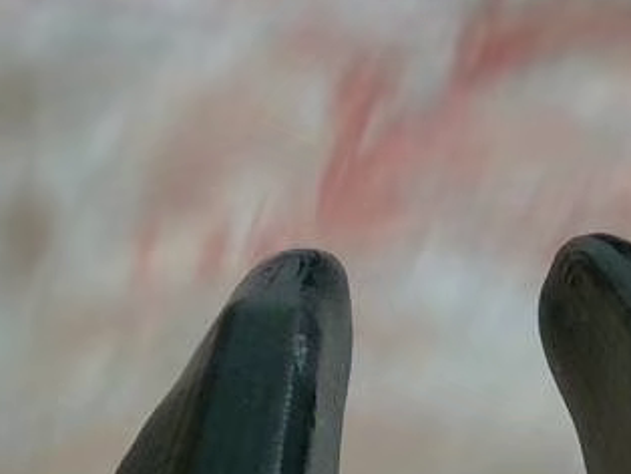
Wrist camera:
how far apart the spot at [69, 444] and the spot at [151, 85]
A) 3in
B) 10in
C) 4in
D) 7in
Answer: B
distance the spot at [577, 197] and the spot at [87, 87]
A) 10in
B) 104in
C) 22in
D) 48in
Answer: A
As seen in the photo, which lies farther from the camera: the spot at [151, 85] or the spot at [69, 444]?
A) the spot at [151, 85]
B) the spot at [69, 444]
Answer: A
